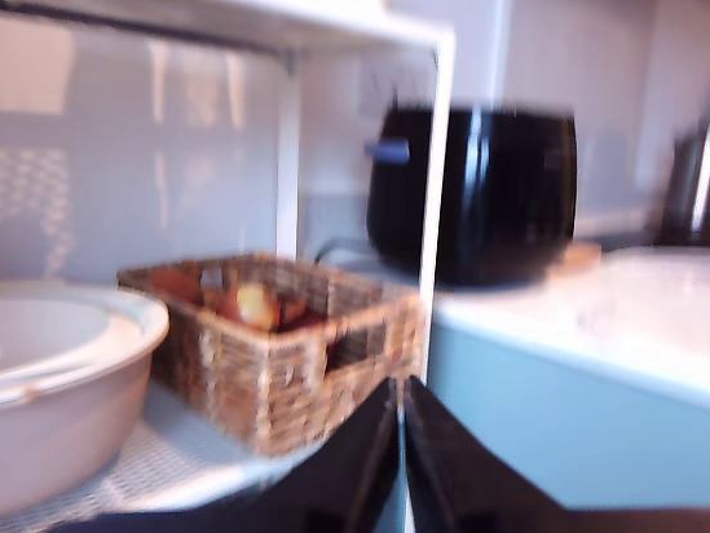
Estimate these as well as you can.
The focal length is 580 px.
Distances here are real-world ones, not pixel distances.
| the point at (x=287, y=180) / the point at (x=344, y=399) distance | 0.348 m. |
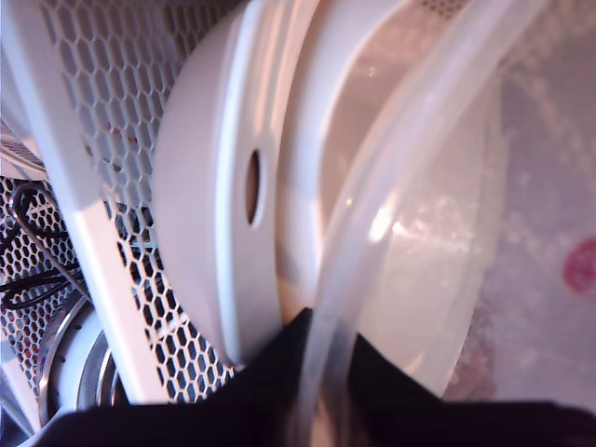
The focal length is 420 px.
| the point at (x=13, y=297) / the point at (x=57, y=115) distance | 0.356 m. |
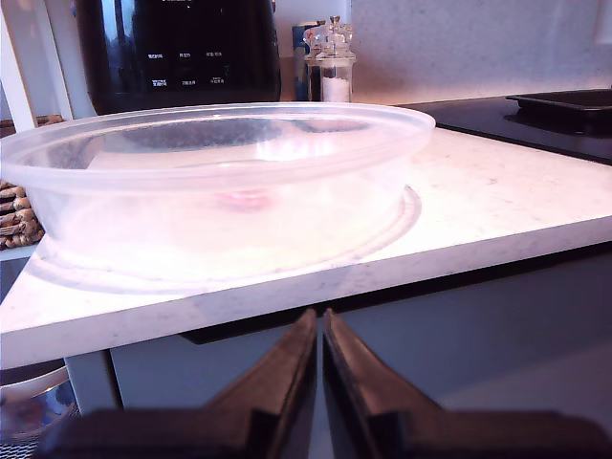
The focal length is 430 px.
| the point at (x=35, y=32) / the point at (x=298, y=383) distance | 0.770 m. |
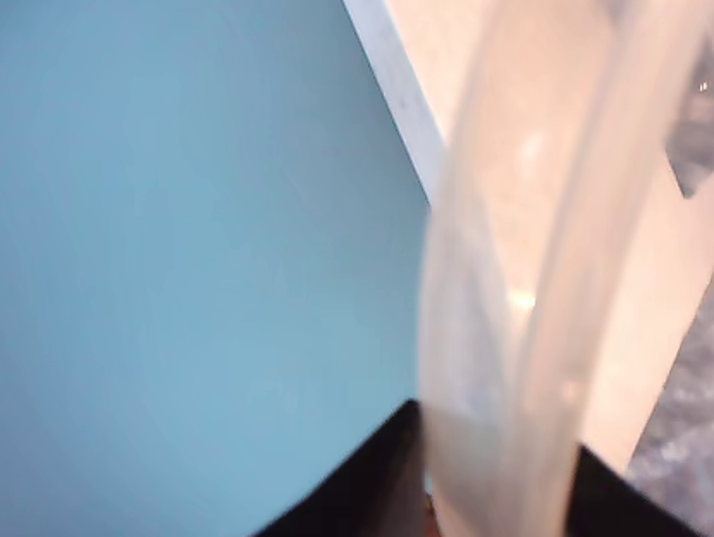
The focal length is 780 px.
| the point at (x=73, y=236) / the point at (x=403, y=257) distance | 0.230 m. |
